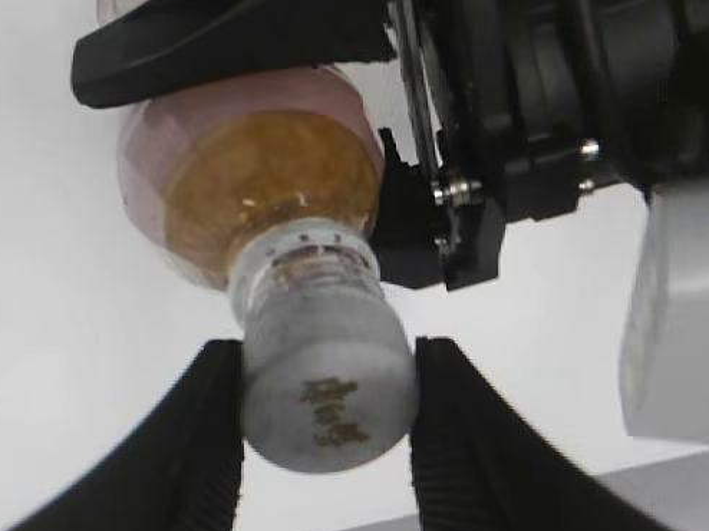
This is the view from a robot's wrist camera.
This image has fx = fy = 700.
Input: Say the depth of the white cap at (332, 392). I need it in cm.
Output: 10cm or so.
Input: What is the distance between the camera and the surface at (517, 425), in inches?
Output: Estimated at 4in.
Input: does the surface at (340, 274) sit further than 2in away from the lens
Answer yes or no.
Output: yes
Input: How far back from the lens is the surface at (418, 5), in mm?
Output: It's 166mm away.
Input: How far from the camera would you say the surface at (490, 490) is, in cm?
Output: The camera is 8cm from the surface at (490, 490).
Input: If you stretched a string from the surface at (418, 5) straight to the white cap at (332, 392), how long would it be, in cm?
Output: ~10cm
